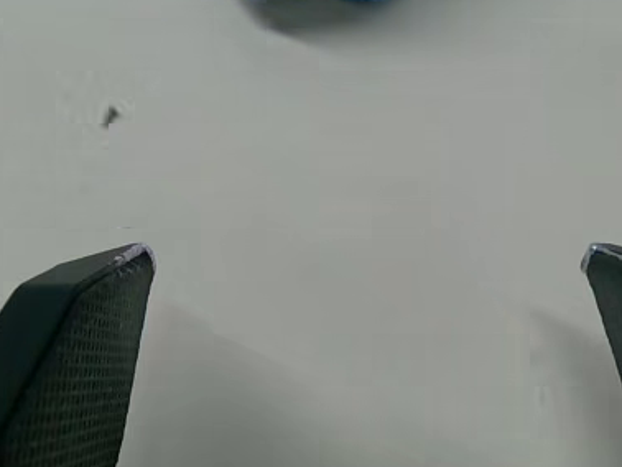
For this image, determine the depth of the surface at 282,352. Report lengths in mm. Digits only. 118
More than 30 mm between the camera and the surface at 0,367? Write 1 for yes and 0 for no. 1
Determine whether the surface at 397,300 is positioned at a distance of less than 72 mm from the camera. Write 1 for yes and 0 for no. 0
